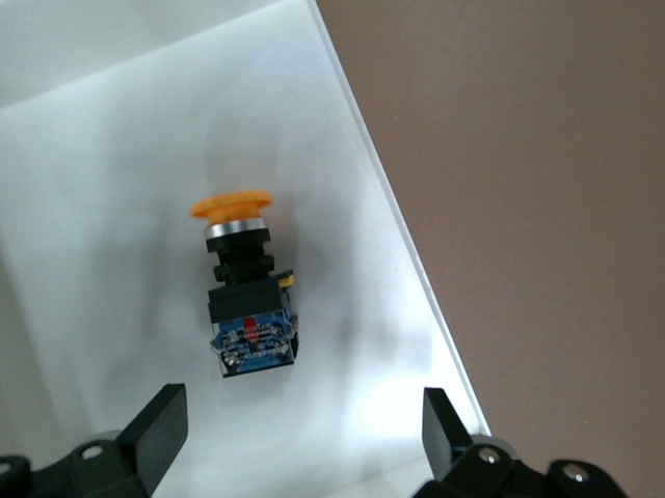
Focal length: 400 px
Find the distance between the spot at <204, 243> and the camera. In mm, please. Answer in JSON.
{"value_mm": 211}
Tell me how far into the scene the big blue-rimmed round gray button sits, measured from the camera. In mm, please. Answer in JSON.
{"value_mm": null}
